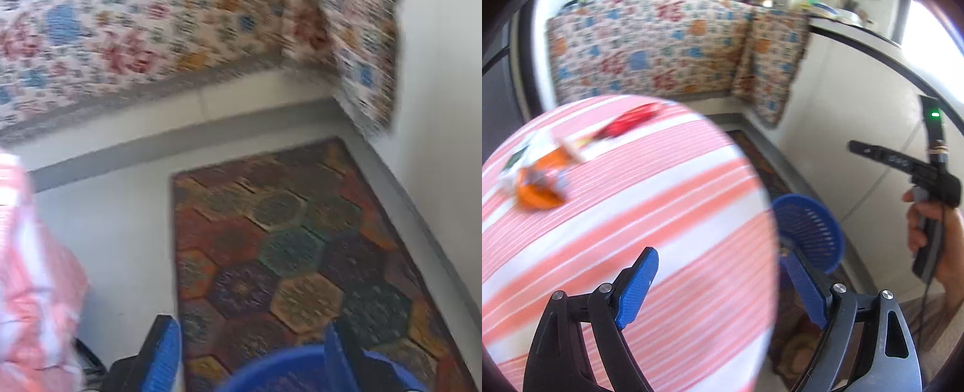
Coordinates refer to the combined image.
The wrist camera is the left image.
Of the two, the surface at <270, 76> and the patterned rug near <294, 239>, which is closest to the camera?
patterned rug near <294, 239>
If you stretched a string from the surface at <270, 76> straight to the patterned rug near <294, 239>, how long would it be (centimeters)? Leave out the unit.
42.7
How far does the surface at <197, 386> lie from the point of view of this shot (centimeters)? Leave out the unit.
60.8
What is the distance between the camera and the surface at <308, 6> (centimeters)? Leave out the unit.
77.0
